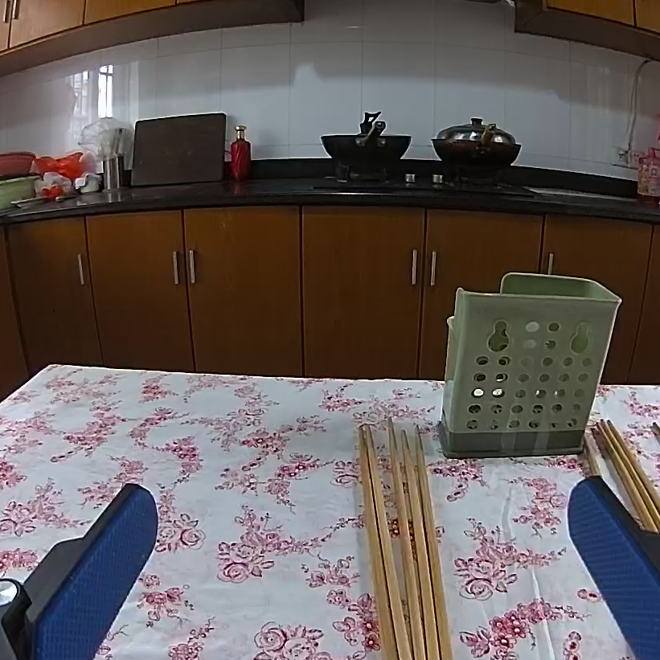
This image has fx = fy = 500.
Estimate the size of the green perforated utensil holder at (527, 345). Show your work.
Physical span ≈ 15.3 cm
Edges: (523, 455), (536, 274)
Span in pixels = sqrt((536 - 523)^2 + (455 - 274)^2) = 181 px
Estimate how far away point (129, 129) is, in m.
1.84
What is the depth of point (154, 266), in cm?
148.8
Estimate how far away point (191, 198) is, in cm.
143.0
